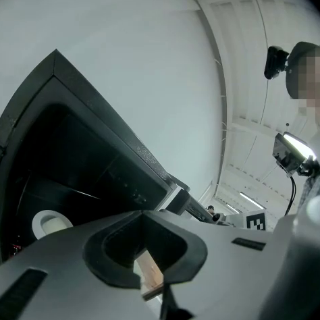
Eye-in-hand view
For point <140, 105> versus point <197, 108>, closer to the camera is point <140, 105>.
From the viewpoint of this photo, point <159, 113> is 764 mm away.
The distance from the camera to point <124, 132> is 121 mm.
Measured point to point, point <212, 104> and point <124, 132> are 1698 mm apart.
